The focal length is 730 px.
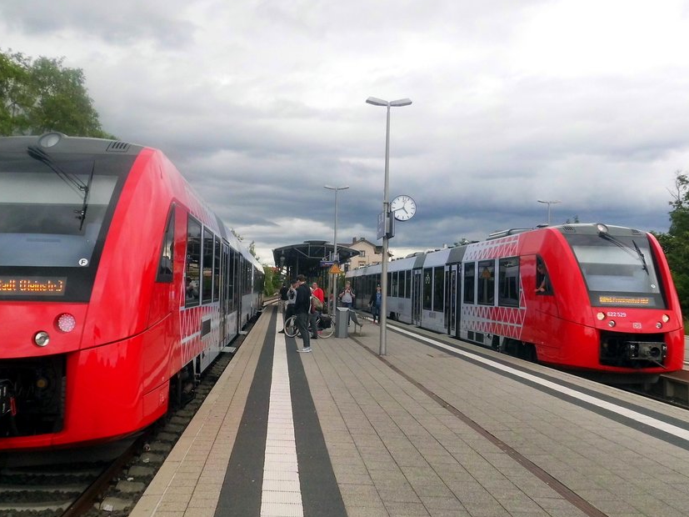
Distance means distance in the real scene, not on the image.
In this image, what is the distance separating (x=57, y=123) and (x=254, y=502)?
25456mm

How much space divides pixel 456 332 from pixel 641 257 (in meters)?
8.74

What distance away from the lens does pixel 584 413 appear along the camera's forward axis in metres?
9.04

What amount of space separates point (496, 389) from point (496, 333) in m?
6.30

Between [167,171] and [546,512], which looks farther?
[167,171]

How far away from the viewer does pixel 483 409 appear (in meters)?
9.16

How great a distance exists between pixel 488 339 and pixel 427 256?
762 centimetres

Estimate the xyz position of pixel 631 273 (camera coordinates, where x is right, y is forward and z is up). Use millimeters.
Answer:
(5023, 12916, -271)

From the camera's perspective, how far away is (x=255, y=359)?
46.2 feet

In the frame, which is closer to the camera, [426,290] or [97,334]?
[97,334]

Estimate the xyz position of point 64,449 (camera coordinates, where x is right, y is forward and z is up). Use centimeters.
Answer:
(-204, 523, -140)

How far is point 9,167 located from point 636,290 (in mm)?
10377

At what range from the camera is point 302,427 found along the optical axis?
7688 mm

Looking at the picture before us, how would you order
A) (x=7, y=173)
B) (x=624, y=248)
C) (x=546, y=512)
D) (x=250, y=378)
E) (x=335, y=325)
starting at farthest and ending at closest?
(x=335, y=325) > (x=624, y=248) > (x=250, y=378) > (x=7, y=173) > (x=546, y=512)

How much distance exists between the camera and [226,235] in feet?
45.5

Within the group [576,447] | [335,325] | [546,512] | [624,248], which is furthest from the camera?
[335,325]

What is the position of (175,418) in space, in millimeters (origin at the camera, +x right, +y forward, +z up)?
(-2073, 8816, -1955)

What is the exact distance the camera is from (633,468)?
642 centimetres

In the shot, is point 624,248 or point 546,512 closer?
point 546,512

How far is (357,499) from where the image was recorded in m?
5.23

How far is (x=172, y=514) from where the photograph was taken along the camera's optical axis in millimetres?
4685

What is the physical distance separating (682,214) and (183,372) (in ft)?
130

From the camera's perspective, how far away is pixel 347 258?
102ft
